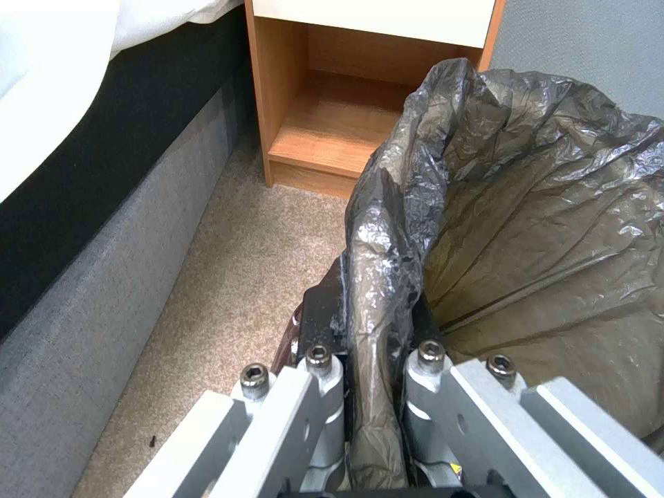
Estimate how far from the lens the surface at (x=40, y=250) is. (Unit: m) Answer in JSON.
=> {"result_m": 0.356}
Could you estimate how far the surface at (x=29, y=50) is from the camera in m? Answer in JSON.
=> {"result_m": 0.250}
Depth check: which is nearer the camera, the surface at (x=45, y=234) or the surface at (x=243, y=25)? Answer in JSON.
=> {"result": "surface at (x=45, y=234)"}
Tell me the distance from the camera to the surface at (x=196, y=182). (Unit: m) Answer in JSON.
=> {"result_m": 0.660}
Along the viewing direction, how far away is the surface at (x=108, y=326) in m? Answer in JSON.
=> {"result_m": 0.460}
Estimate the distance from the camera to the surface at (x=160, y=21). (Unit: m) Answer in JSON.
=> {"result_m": 0.408}
